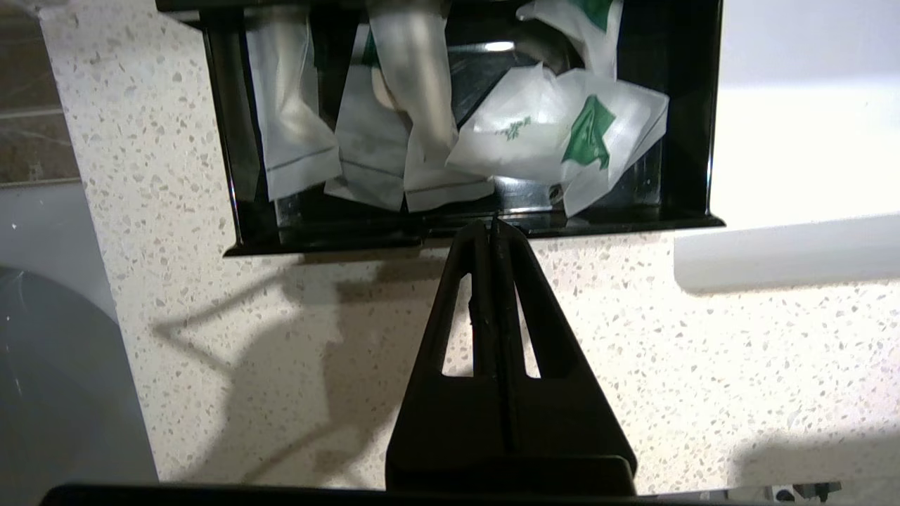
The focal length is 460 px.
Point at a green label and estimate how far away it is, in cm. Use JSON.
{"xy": [586, 150], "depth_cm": 19.3}
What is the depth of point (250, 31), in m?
0.204
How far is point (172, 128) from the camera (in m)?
0.240
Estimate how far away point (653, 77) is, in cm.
21.5
